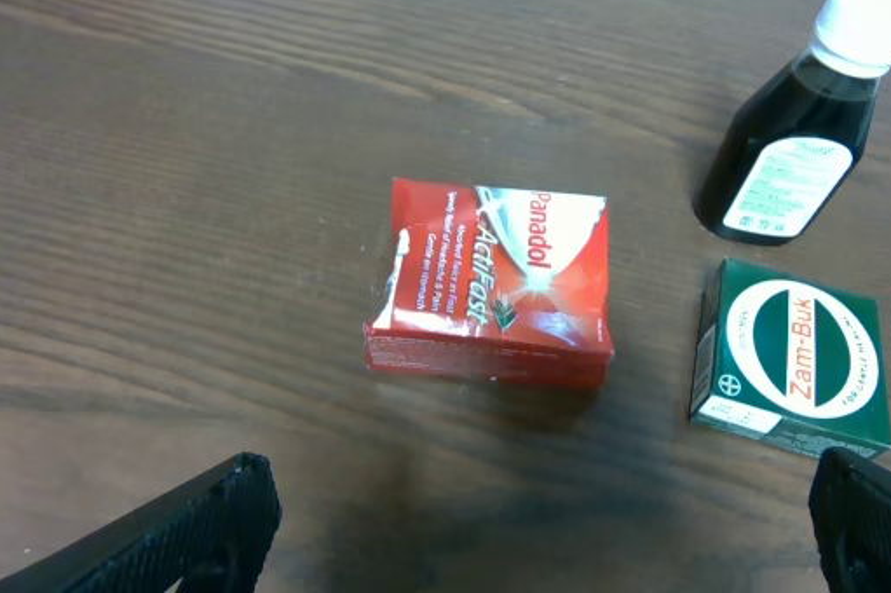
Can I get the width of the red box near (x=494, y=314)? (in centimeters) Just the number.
7.5
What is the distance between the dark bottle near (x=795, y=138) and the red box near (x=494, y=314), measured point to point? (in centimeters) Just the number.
13.0
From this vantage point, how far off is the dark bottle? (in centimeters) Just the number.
21.0
